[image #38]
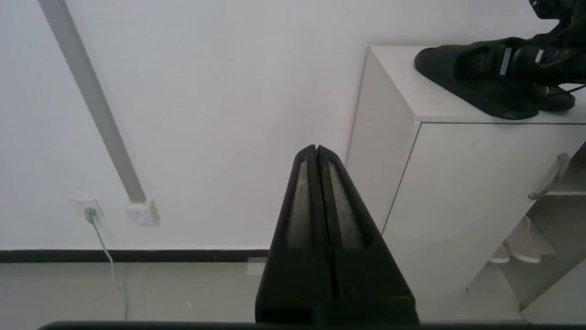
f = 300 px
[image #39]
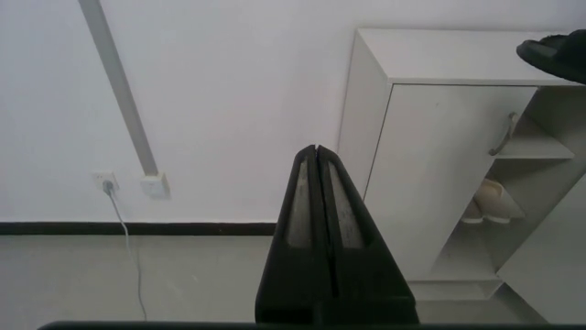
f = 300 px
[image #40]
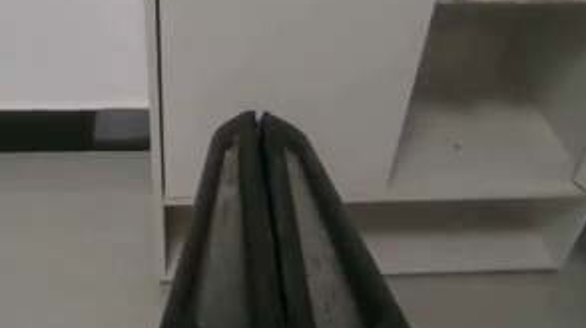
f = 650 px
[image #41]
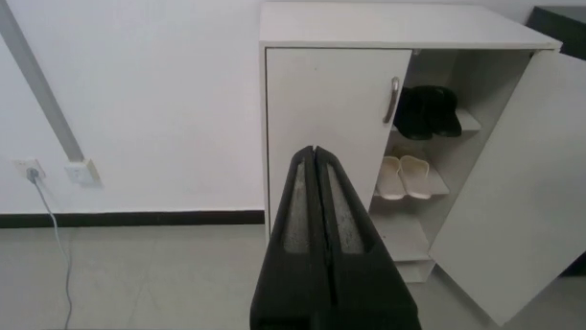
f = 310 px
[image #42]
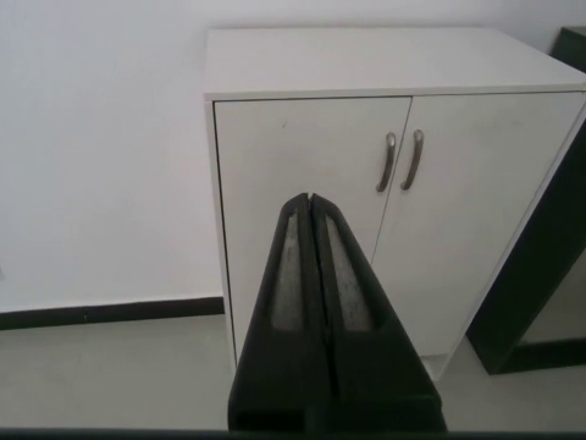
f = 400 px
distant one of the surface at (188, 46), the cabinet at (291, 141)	the surface at (188, 46)
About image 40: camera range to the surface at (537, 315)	703 millimeters
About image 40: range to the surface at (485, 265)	719 millimeters
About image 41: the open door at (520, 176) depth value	532 millimeters
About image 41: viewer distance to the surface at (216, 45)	644 millimeters
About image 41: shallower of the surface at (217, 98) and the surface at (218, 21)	the surface at (218, 21)
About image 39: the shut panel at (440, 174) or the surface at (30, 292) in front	the shut panel at (440, 174)
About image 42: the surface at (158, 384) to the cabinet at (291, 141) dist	641 millimeters
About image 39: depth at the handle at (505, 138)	451 millimeters
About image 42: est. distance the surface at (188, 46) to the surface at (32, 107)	256 millimeters
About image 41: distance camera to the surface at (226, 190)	895 millimeters
